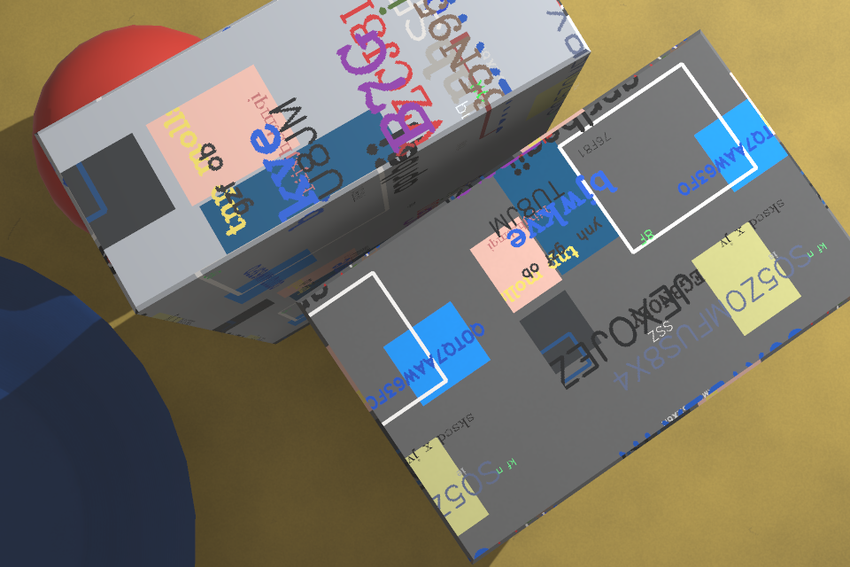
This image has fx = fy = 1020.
the box seen at [303, 145] depth value: 17.6 centimeters
the point at [388, 68] camera range: 17.8 centimeters
distance from the point at [5, 495] to the point at [73, 524]: 2.5 centimeters
camera depth of the point at [412, 327]: 19.6 centimeters
estimated depth of the point at [827, 329]: 35.7 centimeters
the point at [412, 327] distance from the box seen at [303, 145]: 4.2 centimeters
